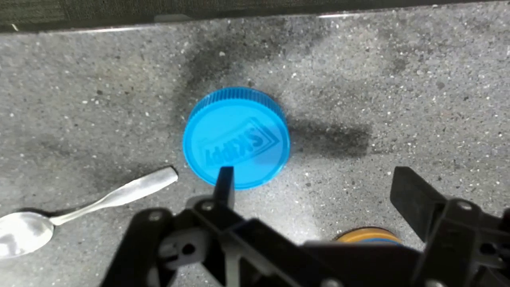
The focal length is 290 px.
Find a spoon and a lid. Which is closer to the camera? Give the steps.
Spoon: pixel (119, 197), depth ~ 22.2 cm
Lid: pixel (237, 139), depth ~ 18.9 cm
Compare the depths: 18.9 < 22.2
Answer: lid
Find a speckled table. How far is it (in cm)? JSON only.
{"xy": [430, 99], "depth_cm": 20.4}
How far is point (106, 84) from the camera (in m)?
0.189
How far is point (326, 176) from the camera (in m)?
0.233
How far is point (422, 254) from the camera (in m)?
0.079
